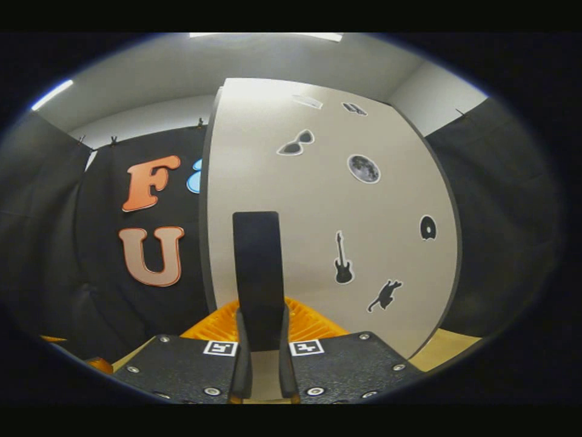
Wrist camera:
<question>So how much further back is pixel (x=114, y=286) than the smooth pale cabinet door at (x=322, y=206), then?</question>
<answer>The gap is 33.9 centimetres.</answer>
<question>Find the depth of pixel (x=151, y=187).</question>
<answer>Looks like 64.8 centimetres.</answer>
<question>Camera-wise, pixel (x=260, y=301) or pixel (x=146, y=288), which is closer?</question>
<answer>Pixel (x=260, y=301) sits closer.</answer>
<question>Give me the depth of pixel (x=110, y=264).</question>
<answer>Depth: 53.6 centimetres.</answer>
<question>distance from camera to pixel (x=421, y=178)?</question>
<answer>Pixel (x=421, y=178) sits about 23.2 centimetres away.</answer>
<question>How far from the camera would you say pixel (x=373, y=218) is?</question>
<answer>Maybe 19.5 centimetres.</answer>
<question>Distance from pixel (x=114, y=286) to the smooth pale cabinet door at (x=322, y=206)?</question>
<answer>Around 92.0 centimetres.</answer>
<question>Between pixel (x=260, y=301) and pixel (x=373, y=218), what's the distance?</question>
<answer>Straight line: 14.7 centimetres.</answer>
